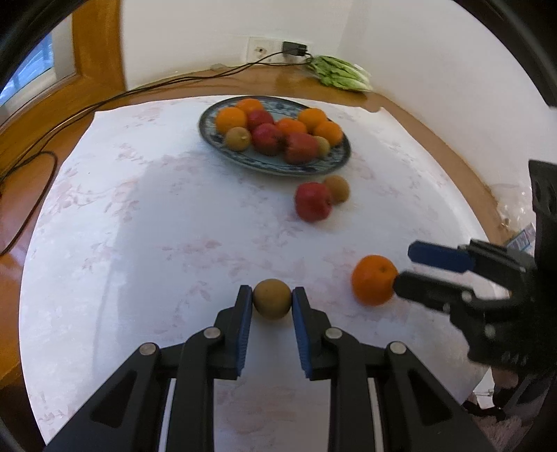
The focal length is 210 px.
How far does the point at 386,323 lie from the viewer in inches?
5.51

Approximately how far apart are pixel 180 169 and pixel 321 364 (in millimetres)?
191

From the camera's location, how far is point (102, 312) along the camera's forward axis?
0.348 ft

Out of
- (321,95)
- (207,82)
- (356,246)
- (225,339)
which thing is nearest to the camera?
(225,339)

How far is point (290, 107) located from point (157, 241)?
0.254 meters

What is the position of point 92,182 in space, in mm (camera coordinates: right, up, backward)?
(-183, 57, -157)

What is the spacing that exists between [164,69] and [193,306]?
1.701 feet

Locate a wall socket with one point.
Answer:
(261, 49)

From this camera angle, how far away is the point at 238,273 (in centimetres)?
14.3

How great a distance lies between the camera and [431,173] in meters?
0.279

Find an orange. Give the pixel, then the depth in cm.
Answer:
(373,280), 12.4 cm

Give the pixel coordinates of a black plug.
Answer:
[294,48]

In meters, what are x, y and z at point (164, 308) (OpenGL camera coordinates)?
(-0.068, -0.045, -0.120)

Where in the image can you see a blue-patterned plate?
[275,166]

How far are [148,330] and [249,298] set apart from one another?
7.1 centimetres

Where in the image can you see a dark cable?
(146,88)

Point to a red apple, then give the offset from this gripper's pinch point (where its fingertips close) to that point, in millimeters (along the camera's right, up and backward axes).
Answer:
[312, 202], offset (32, 62, -27)

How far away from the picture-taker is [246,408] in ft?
0.318

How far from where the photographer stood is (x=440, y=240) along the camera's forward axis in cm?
20.3

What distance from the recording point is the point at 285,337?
125 millimetres

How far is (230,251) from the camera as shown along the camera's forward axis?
149 millimetres

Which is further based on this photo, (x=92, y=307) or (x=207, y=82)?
(x=207, y=82)

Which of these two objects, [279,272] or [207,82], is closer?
[279,272]
